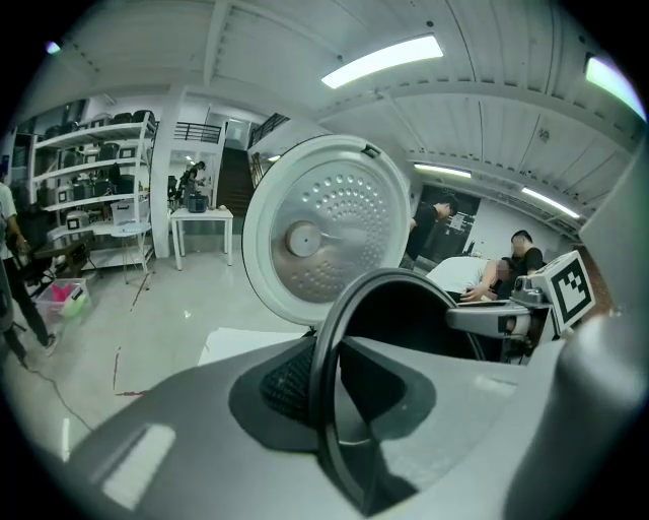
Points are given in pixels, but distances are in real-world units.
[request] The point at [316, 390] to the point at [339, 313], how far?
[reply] 0.058 meters
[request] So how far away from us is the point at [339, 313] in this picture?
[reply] 0.111 meters
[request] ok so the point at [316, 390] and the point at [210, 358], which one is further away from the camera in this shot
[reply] The point at [210, 358]
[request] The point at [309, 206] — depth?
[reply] 0.165 meters
